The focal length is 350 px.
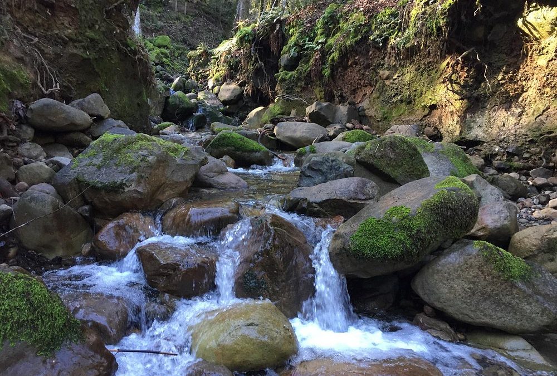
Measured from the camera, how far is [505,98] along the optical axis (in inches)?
329

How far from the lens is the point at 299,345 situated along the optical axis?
325 cm

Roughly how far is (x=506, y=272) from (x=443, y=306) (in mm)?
687

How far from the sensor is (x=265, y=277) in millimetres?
3809

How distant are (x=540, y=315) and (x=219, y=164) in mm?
5284

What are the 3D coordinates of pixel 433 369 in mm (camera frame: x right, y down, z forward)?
(1281, 1500, 2928)

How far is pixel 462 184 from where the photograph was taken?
13.1 ft

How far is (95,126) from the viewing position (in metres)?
6.94

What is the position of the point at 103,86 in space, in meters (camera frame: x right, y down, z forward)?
(-4.05, -2.34, 8.17)

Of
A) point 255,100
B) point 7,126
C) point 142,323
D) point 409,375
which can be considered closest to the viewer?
point 409,375

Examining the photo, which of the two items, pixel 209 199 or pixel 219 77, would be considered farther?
pixel 219 77

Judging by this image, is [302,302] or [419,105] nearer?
[302,302]

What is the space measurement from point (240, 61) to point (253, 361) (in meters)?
16.3

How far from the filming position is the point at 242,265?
390 centimetres

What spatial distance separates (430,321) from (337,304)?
96 cm

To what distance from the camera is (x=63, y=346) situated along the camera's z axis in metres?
2.35

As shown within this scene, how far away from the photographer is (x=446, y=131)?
9.52m

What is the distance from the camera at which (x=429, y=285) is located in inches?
145

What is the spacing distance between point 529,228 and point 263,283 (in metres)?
3.18

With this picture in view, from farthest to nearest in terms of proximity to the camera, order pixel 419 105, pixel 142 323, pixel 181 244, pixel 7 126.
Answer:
1. pixel 419 105
2. pixel 7 126
3. pixel 181 244
4. pixel 142 323

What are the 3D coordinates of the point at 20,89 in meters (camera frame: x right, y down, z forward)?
(-4.43, -1.68, 6.06)

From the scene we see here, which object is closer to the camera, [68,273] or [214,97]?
[68,273]

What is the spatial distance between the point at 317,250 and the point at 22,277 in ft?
9.48
